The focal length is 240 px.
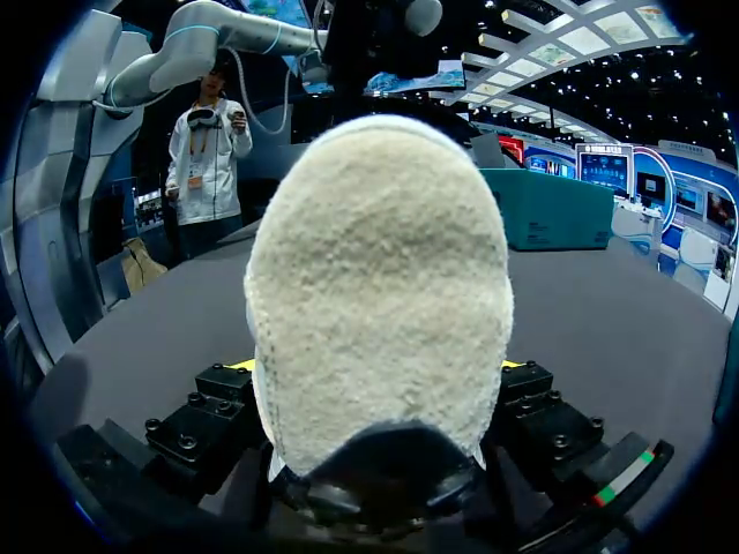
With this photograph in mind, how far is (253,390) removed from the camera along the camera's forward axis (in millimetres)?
73

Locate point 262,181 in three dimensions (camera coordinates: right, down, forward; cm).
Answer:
(-119.2, -89.5, 231.5)

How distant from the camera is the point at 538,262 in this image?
31.6 centimetres

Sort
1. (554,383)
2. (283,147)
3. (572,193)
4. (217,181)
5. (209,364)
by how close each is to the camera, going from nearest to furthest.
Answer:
(554,383)
(209,364)
(572,193)
(217,181)
(283,147)

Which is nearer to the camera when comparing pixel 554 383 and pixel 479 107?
pixel 554 383

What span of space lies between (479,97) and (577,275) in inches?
260.36

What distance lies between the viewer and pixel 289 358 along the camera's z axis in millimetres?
50

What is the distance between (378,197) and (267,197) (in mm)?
2676

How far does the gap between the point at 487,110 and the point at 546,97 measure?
6.261 feet

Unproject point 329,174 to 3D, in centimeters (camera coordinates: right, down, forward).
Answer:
(-1.0, -2.0, 5.1)

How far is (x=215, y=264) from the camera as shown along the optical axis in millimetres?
342

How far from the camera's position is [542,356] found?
0.14 meters

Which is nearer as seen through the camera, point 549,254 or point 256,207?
point 549,254

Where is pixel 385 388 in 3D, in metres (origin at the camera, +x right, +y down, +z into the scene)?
(0.002, 0.027, 0.049)

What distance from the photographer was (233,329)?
184mm

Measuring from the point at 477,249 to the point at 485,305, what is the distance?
0.01 metres

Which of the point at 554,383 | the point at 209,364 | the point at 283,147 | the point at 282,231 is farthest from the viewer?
the point at 283,147

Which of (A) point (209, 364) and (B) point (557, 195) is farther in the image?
(B) point (557, 195)

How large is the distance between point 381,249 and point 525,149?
6.55m

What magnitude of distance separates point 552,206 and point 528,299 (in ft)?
0.79

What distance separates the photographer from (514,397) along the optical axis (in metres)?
0.07

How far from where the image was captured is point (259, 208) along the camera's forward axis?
7.832 ft

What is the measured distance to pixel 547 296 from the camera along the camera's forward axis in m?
0.22
